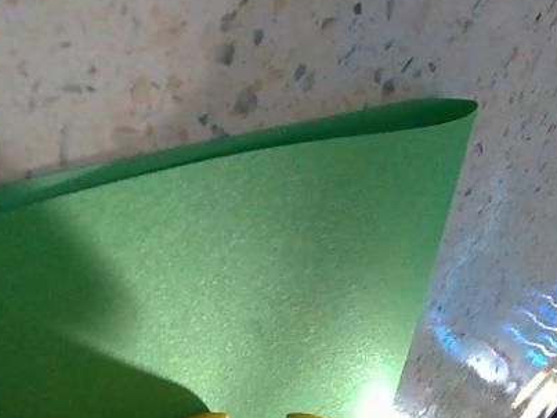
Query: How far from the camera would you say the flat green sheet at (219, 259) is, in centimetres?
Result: 7.2 cm from the camera.
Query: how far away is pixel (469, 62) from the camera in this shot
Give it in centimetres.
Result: Approximately 9.9 cm.
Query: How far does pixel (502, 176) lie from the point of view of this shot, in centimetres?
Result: Roughly 13.4 cm.
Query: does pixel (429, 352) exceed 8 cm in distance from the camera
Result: Yes
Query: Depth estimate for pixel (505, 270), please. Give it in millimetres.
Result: Pixel (505, 270) sits about 170 mm away.
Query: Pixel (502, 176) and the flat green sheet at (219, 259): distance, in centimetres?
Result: Roughly 8.9 cm.
